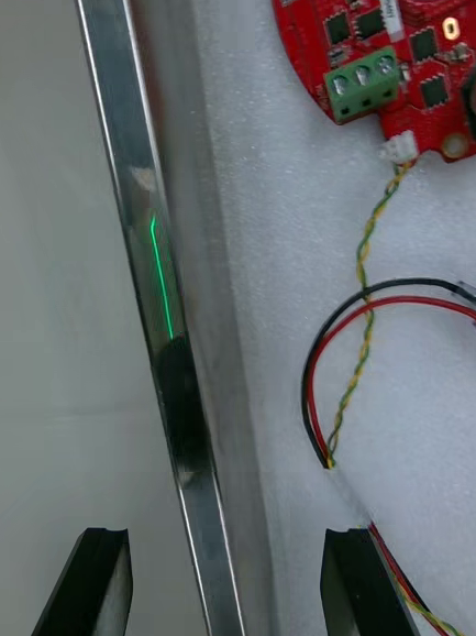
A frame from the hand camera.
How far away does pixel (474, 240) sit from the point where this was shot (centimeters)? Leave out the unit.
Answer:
11.9
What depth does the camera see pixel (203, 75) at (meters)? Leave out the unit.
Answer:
0.116
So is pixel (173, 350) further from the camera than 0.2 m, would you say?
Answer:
no
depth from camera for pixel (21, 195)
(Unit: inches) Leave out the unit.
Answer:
5.2
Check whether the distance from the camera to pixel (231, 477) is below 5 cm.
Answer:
no
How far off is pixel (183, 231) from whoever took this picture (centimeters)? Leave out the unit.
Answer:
10.8
